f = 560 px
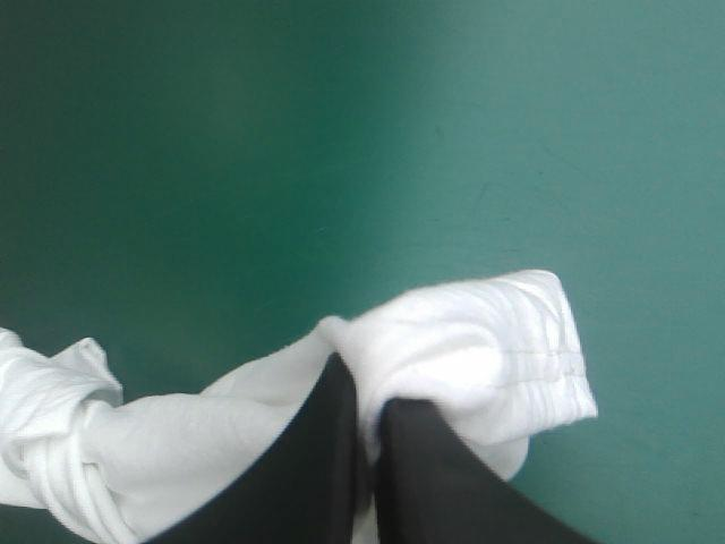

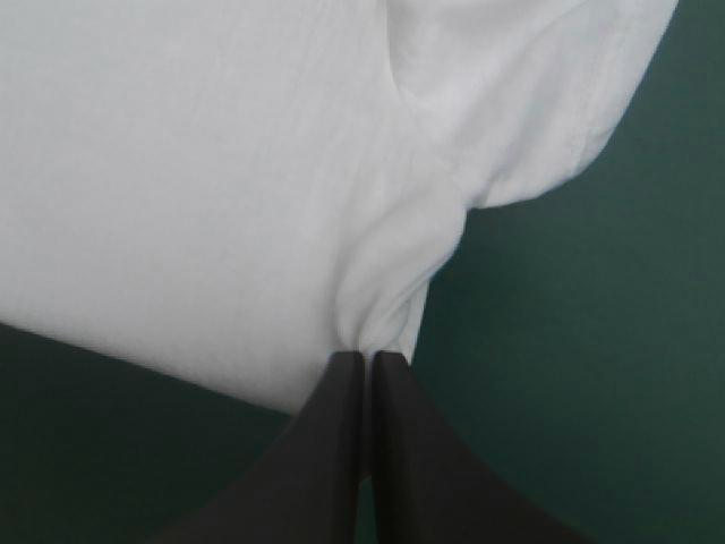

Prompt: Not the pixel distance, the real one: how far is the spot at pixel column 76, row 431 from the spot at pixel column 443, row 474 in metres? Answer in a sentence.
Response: Measured point to point, the spot at pixel column 76, row 431 and the spot at pixel column 443, row 474 are 0.21 m apart.

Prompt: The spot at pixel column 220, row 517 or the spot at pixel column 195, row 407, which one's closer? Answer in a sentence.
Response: Between the spot at pixel column 195, row 407 and the spot at pixel column 220, row 517, the one closer to the camera is the spot at pixel column 220, row 517.

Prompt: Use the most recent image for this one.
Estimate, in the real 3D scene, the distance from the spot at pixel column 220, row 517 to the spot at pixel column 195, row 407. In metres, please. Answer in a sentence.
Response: Between the spot at pixel column 220, row 517 and the spot at pixel column 195, row 407, the distance is 0.18 m.

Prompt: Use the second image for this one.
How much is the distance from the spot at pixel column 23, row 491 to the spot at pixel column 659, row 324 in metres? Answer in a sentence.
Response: The estimated distance from the spot at pixel column 659, row 324 to the spot at pixel column 23, row 491 is 0.27 m.

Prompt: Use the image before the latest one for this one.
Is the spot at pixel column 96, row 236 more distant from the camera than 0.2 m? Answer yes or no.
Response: Yes.

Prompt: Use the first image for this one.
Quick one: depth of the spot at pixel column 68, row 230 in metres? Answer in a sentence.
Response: The z-distance from the camera to the spot at pixel column 68, row 230 is 0.43 m.

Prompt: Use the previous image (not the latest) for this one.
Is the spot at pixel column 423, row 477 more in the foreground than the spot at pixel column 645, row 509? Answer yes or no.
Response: Yes.

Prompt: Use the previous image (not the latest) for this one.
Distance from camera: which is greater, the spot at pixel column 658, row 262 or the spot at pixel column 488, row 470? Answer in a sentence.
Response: Of the spot at pixel column 658, row 262 and the spot at pixel column 488, row 470, the one farther from the camera is the spot at pixel column 658, row 262.

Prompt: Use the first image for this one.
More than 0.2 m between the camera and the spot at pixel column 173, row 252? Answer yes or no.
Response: Yes.

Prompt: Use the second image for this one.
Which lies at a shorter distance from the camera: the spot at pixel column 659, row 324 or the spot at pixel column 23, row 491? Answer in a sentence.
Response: Measured from the camera, the closer of the spot at pixel column 659, row 324 and the spot at pixel column 23, row 491 is the spot at pixel column 659, row 324.

